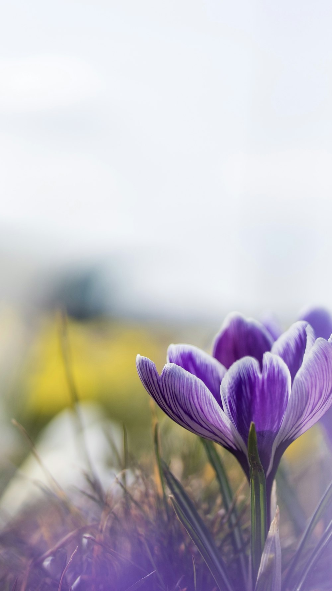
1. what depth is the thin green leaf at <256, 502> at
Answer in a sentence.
It's 22.5 cm away.
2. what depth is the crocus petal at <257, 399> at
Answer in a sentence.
It's 22.3 cm away.
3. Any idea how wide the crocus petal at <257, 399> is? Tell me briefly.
2.1 cm, roughly.
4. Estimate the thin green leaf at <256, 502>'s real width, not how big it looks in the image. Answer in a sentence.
My estimate is 0.5 cm.
